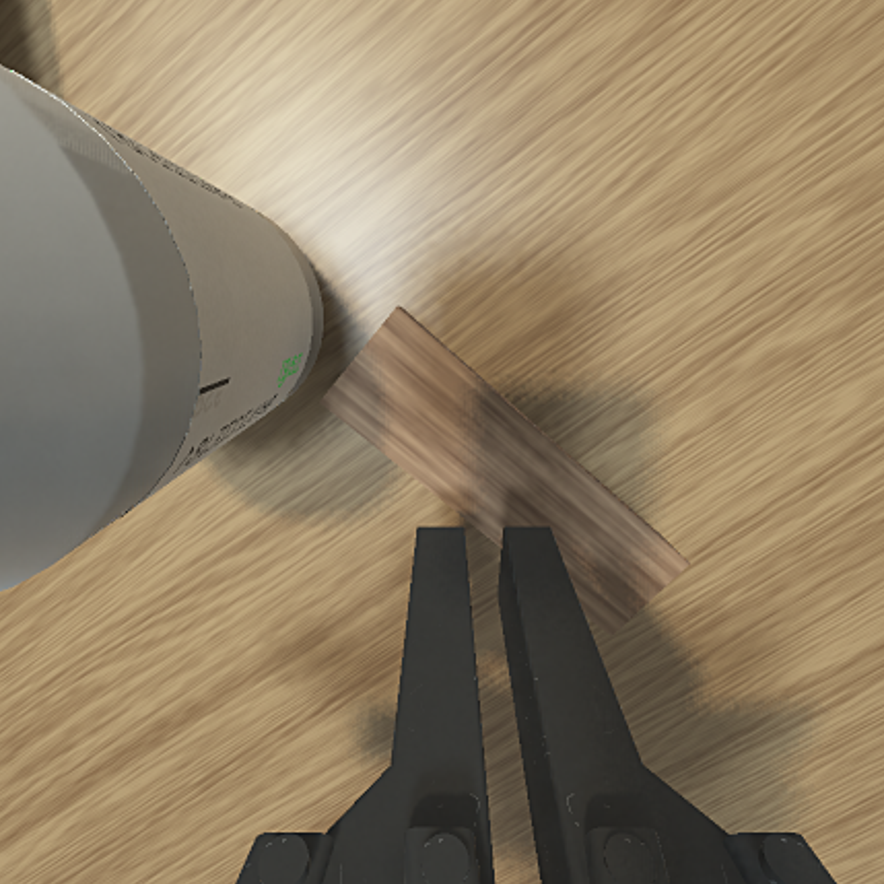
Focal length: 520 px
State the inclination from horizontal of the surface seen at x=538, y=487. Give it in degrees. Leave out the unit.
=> 0
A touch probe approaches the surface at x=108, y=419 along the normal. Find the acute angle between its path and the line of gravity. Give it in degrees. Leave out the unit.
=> 61
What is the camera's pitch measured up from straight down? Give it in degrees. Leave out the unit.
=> 15
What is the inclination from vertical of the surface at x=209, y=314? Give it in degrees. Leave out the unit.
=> 0
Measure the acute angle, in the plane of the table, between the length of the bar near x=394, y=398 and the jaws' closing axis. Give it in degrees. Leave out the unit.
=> 41
